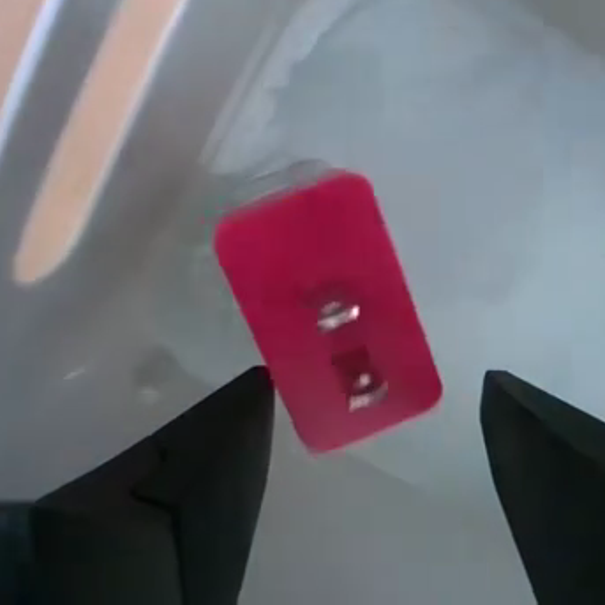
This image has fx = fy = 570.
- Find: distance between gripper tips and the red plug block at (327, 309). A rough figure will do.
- approx. 0.02 meters
